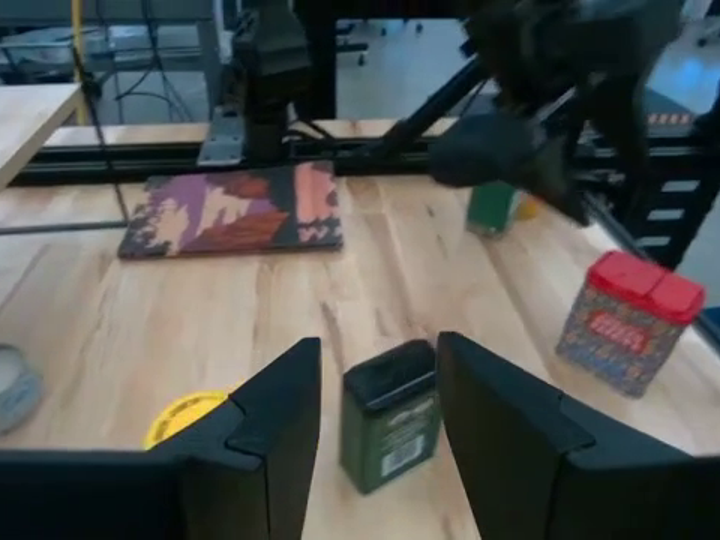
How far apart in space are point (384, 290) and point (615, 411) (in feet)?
0.648

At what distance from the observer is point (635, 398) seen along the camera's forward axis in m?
0.352

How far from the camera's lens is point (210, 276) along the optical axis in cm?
43.8

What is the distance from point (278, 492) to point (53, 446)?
0.307 meters

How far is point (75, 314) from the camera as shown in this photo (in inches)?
15.48

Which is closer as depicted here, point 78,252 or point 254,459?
point 254,459

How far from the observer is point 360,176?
0.602 metres

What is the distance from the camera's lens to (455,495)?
289 mm

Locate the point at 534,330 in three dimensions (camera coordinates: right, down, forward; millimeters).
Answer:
(141, 49, 402)

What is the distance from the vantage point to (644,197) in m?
0.663

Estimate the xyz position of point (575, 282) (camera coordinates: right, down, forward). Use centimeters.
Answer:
(19.6, 1.2, 45.4)

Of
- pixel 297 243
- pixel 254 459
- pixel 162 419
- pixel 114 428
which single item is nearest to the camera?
pixel 254 459

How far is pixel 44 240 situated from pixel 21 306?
0.101m

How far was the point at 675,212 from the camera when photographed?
68.8 centimetres

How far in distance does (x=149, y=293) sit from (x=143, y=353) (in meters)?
0.072

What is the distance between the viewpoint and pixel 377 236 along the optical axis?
502 mm

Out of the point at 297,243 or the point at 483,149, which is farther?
the point at 297,243

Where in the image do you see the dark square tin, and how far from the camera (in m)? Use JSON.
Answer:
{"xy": [387, 413], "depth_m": 0.244}
